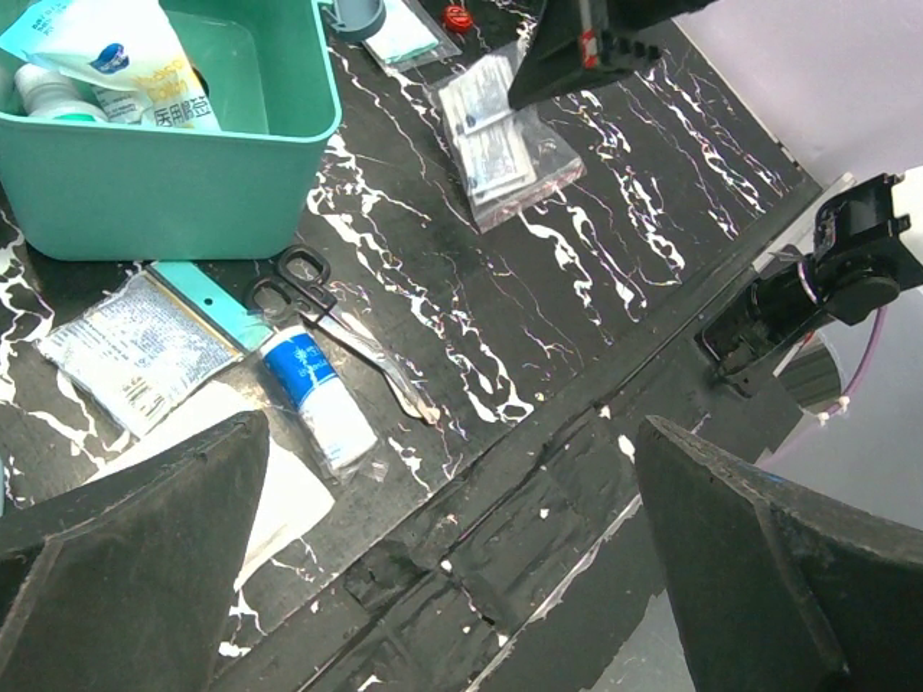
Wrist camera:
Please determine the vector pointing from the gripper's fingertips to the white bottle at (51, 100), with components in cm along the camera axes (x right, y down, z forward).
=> (-21.6, -15.3, 18.1)
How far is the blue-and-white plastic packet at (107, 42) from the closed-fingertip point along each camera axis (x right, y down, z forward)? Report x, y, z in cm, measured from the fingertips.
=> (-17.7, -17.6, 16.6)
